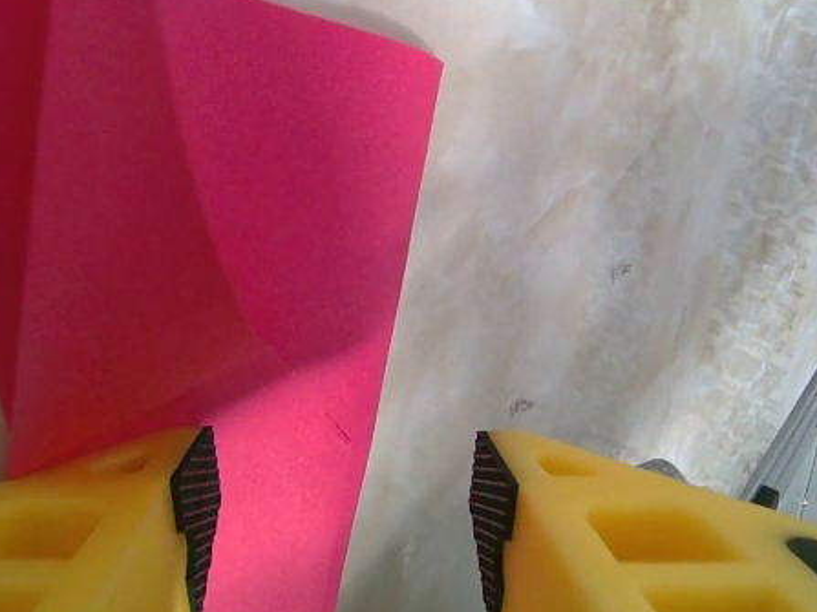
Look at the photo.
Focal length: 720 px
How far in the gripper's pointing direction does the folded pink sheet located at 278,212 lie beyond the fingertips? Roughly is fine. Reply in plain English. 15 millimetres.
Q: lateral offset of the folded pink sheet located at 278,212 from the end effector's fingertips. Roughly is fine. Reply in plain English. Probably 9 millimetres left.
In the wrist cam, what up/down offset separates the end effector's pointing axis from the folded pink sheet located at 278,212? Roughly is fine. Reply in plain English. Approximately 29 millimetres up.
